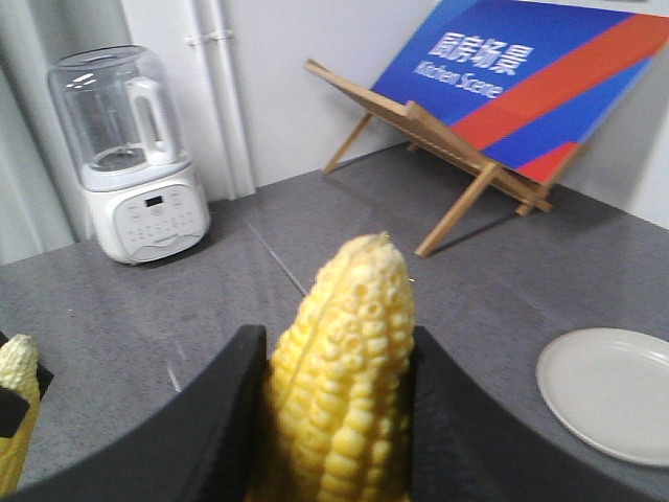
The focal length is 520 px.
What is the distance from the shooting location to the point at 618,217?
3.107 feet

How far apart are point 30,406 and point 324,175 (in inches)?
38.24

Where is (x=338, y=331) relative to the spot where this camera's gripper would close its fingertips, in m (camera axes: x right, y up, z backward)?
(0.000, 0.013, 0.027)

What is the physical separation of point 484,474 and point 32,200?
112.6 cm

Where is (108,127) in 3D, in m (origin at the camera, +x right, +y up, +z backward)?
(-0.396, 0.188, -0.902)

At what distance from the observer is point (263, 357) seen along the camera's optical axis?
11.2 cm

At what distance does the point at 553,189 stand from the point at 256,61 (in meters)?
0.66

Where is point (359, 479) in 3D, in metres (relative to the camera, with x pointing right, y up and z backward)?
(0.004, -0.044, -0.093)

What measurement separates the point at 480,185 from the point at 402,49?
1.603 feet

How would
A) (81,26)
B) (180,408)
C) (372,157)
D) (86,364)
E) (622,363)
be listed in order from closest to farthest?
(180,408), (622,363), (86,364), (81,26), (372,157)

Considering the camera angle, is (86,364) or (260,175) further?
(260,175)

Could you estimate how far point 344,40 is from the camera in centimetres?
114.1

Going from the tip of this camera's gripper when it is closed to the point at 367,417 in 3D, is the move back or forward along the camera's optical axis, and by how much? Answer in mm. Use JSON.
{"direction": "back", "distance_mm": 27}

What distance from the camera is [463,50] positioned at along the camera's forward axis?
103.9 centimetres

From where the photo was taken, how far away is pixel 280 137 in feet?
3.87

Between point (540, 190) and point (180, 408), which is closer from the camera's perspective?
point (180, 408)

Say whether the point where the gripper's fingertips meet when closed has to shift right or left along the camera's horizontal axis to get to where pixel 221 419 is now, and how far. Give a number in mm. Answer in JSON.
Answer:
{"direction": "left", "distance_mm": 18}

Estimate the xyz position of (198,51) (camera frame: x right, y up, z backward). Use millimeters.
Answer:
(-269, 358, -1011)

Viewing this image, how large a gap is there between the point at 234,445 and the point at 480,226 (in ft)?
3.01

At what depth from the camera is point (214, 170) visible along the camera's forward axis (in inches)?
44.87

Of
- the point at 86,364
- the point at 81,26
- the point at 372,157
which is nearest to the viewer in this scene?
the point at 86,364

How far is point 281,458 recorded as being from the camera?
0.10 m

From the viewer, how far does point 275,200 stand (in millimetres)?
1147

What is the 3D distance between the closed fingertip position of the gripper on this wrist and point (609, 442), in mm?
546

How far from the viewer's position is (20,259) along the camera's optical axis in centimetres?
104.3

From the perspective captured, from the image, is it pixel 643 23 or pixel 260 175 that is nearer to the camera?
pixel 643 23

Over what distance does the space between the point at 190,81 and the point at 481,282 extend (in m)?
0.68
